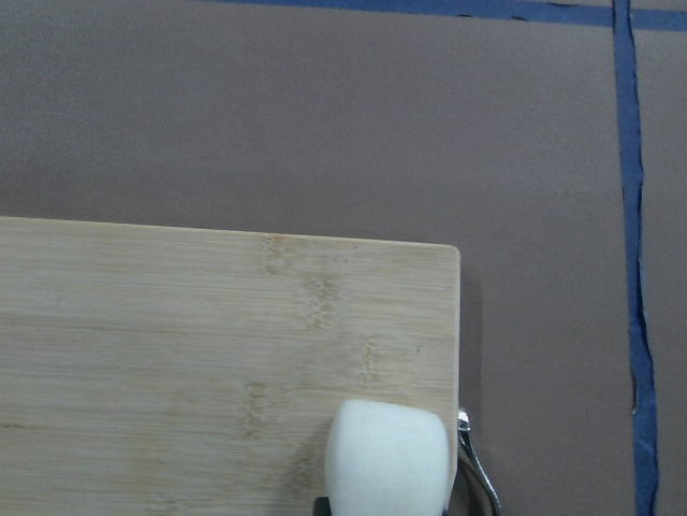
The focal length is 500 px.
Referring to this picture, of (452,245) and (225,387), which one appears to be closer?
(225,387)

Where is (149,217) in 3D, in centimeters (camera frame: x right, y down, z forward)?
(-7.7, -1.7, 19.8)

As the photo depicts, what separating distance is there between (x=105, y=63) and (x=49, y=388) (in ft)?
0.43

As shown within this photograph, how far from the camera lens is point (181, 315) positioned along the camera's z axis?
0.18 m

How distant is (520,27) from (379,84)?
0.223 ft

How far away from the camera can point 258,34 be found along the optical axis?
21.3 centimetres

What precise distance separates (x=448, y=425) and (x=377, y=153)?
0.358ft

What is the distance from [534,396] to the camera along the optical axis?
0.19 m

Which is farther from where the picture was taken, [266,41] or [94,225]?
[266,41]

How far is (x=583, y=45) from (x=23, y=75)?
23.9 cm

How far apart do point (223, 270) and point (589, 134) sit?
0.527ft

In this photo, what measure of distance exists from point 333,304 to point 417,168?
0.226ft

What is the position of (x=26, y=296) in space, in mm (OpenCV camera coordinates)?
(-113, 13, 177)

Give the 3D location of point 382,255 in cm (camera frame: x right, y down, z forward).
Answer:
(1.4, -0.2, 18.4)

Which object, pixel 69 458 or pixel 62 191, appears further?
pixel 62 191

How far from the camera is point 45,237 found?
0.593 feet

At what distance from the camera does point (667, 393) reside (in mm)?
193

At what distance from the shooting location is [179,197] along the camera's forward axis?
0.657ft

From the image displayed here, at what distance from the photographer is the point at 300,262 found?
0.18 meters

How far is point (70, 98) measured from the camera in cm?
20.6

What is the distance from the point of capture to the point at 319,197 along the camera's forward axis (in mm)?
202
